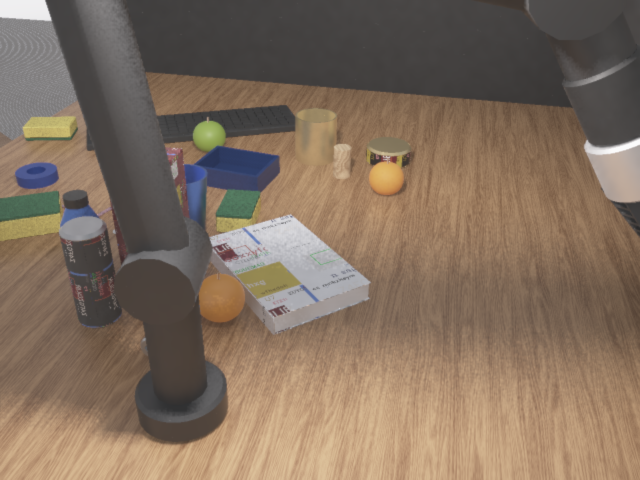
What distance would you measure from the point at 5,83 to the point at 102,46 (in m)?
4.42

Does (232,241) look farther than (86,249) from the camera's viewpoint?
Yes

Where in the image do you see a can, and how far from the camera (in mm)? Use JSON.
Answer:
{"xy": [90, 271], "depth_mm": 749}

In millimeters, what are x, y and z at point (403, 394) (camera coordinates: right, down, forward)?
(92, 170, 709)

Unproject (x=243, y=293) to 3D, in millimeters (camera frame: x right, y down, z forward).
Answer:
(-95, 67, 802)

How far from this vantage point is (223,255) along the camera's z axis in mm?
894

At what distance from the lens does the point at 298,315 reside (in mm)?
802

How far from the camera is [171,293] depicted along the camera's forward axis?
21.90 inches

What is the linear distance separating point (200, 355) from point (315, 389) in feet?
0.48

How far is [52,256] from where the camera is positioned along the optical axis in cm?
93.3

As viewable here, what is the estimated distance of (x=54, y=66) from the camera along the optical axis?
15.310 feet

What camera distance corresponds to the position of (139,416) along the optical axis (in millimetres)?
652

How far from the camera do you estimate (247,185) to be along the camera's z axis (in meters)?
1.10

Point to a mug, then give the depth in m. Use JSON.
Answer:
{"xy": [315, 136], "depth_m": 1.186}

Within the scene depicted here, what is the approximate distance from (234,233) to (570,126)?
859mm

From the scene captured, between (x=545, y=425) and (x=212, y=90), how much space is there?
117.9 centimetres

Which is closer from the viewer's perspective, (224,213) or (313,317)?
(313,317)

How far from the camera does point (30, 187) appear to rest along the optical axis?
1.11 m

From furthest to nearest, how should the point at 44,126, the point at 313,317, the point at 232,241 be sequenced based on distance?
1. the point at 44,126
2. the point at 232,241
3. the point at 313,317
